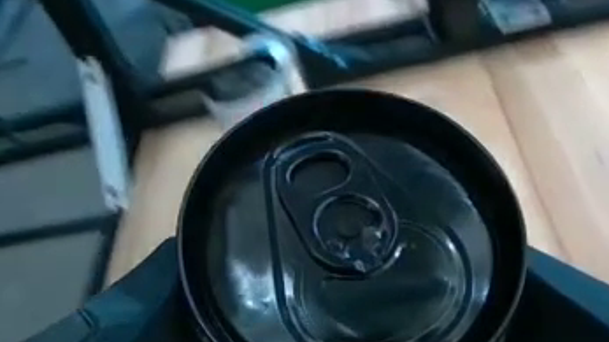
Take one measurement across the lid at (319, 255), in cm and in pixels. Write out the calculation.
True size ≈ 4.3 cm
Endpoints: (206, 255), (492, 255)
Size in the image = 492 - 206 = 286 px
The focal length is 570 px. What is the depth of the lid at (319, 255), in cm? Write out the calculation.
Distance from the camera = focal length * true size / size in the image = 570 * 4.3 / 286 = 8.6 cm
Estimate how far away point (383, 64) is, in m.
0.599
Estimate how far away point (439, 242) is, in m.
0.087
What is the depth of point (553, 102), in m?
0.513
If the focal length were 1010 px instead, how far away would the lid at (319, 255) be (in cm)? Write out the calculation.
Distance from the camera = focal length * true size / size in the image = 1010 * 4.3 / 286 = 15.2 cm
